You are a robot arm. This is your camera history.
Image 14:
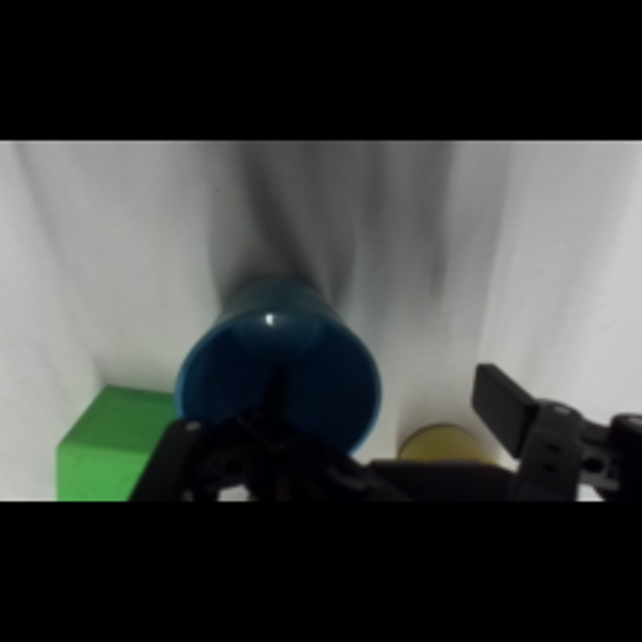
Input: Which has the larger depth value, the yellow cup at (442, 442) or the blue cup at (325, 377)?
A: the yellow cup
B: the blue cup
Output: A
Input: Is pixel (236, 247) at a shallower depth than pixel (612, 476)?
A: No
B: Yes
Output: A
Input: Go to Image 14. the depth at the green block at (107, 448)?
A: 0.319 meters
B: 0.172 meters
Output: B
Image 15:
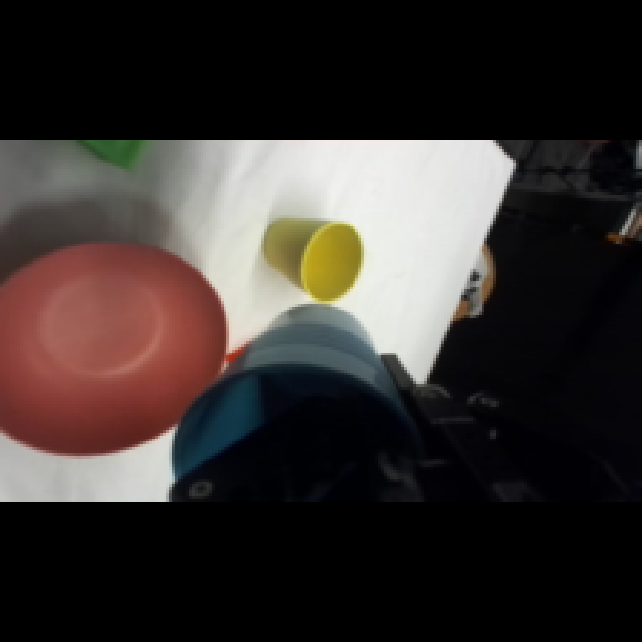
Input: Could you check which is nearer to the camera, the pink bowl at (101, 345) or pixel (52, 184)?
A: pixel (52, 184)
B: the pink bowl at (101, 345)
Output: A
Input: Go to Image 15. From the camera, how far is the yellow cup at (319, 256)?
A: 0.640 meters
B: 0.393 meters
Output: B
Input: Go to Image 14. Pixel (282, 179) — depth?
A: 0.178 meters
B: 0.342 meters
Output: A
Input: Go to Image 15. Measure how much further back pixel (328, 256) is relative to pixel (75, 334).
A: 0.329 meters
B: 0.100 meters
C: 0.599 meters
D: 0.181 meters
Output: B
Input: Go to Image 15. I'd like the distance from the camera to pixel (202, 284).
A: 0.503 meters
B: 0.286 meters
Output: B
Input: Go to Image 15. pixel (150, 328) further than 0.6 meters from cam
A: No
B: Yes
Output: A
